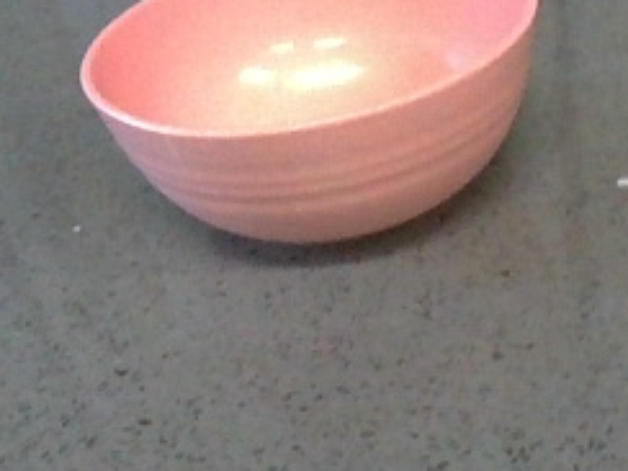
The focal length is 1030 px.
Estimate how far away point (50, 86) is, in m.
0.426
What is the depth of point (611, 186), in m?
0.315
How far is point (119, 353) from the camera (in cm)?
28.4
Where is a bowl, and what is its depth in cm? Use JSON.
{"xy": [312, 81], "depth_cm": 36.3}
